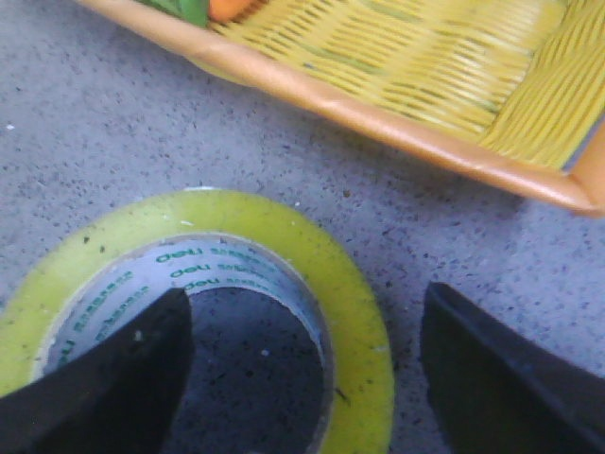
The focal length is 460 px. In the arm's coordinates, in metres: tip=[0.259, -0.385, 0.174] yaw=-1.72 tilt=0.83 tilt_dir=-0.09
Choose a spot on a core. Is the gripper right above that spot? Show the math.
Core: pixel (91, 316)
Going straight down, the gripper lands at: (304, 371)
Gap right in the picture: about -0.061 m
Gap up in the picture: about 0.009 m
Picture right, in the arm's axes = (cos(yaw), sin(yaw)) = (cos(-1.72), sin(-1.72)) = (-0.149, -0.989)
Picture up, in the arm's axes = (-sin(yaw), cos(yaw)) = (0.989, -0.149)
Move = gap right * picture right + gap up * picture up = -0.061 * (-0.149, -0.989) + 0.009 * (0.989, -0.149) = (0.018, 0.059) m
Target = tip + move = (0.259, -0.385) + (0.018, 0.059) = (0.277, -0.326) m
Length of the move = sqrt(0.018^2 + 0.059^2) = 0.062 m
Lined up (within 0.02 m)? 0.062 >= 0.02, so no
